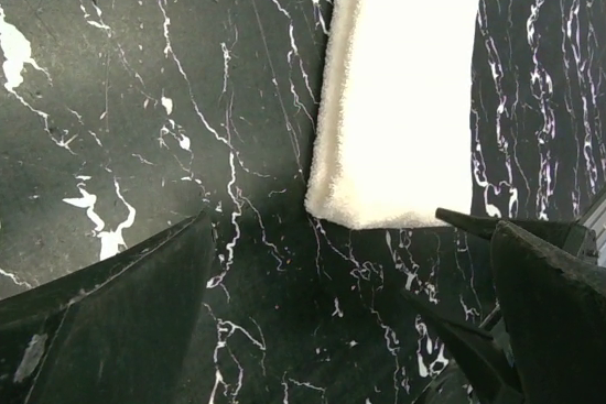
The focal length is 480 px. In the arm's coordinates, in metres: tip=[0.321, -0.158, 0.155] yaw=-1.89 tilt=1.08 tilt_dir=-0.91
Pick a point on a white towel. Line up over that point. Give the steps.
White towel: at (391, 159)
Where the gripper would land: (158, 194)
Gap right in the picture: about 0.165 m
Gap up in the picture: about 0.014 m
Picture right, in the arm's axes = (cos(yaw), sin(yaw)) = (cos(-1.89), sin(-1.89)) = (-0.314, -0.949)
Picture up, in the arm's axes = (-sin(yaw), cos(yaw)) = (0.949, -0.314)
Move = gap right * picture right + gap up * picture up = 0.165 * (-0.314, -0.949) + 0.014 * (0.949, -0.314) = (-0.039, -0.161) m
Goal = tip + move = (0.321, -0.158) + (-0.039, -0.161) = (0.282, -0.319) m
Distance to move = sqrt((-0.039)^2 + (-0.161)^2) = 0.166 m
Lined up to begin with (within 0.02 m)? 0.166 >= 0.02, so no
